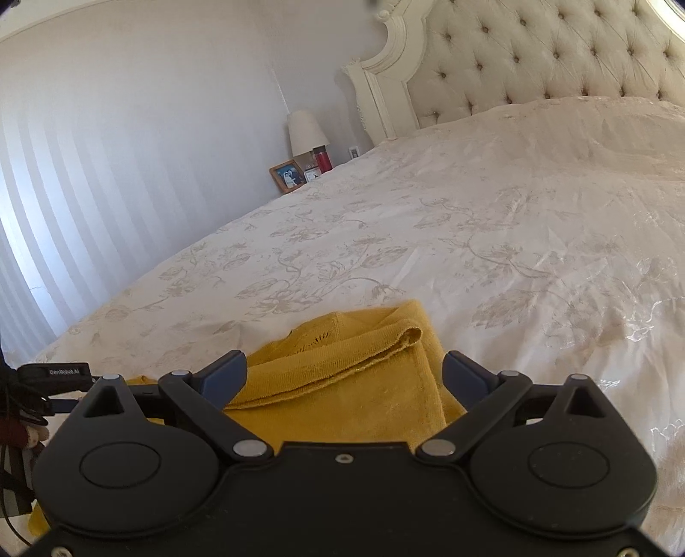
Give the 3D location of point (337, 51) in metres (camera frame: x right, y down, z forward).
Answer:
(-0.048, -1.149, 1.294)

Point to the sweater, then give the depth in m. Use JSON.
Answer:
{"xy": [343, 377], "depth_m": 0.222}

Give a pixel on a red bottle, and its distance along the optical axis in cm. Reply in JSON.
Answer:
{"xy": [323, 160], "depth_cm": 138.9}

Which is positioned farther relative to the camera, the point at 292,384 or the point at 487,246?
the point at 487,246

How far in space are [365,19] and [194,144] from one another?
101.3cm

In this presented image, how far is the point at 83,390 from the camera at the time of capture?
21.7 cm

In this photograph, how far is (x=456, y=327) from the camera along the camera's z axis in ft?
0.836

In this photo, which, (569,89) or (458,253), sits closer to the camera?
(458,253)

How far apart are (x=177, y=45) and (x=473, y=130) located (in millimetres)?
1512

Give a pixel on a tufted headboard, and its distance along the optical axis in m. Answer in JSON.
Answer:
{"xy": [535, 60], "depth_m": 0.779}

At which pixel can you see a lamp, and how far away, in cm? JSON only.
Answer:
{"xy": [306, 131], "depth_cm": 150.3}

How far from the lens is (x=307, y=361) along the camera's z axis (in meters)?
0.235

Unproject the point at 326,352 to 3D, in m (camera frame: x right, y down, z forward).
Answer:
(-0.015, 0.053, 0.237)

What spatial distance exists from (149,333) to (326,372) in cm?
38.1

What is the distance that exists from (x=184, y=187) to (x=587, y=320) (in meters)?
1.542

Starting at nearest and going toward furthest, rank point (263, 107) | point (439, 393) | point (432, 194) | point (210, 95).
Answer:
point (439, 393)
point (432, 194)
point (210, 95)
point (263, 107)

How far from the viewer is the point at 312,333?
0.296 metres

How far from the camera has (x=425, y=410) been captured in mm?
177

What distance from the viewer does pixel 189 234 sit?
1.359 m

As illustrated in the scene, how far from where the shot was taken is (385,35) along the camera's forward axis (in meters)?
1.107

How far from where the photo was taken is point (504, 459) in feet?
0.161
